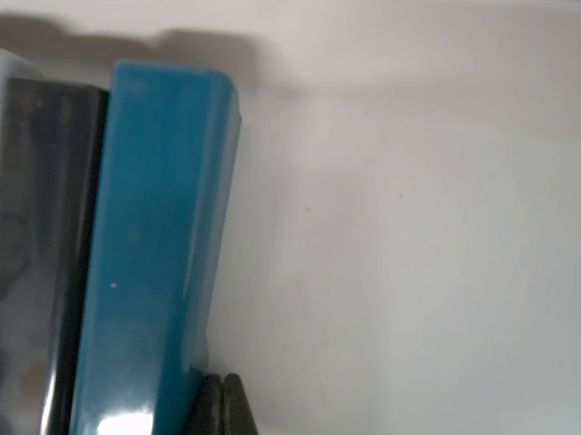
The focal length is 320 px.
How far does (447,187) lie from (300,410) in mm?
73

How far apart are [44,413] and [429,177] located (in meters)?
0.109

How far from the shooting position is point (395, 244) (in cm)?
9.7

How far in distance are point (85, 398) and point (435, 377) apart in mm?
90

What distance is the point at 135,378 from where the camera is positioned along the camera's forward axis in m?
0.064

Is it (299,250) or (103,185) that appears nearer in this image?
(103,185)

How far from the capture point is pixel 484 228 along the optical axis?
9.7 cm

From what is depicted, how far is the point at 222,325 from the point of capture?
0.099 metres

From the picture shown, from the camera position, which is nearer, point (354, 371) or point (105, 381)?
point (105, 381)

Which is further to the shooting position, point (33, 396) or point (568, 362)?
point (568, 362)

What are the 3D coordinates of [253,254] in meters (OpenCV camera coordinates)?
(-0.012, 0.010, 0.097)

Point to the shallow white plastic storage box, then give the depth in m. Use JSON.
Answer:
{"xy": [425, 215], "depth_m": 0.096}

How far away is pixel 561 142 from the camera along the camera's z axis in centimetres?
9.5

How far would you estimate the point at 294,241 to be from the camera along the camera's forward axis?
9.7cm

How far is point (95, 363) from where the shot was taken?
0.063 metres

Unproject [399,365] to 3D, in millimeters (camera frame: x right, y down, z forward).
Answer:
(29, 39, 99)

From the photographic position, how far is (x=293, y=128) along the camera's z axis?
9.5 cm

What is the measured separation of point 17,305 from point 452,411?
0.114 metres
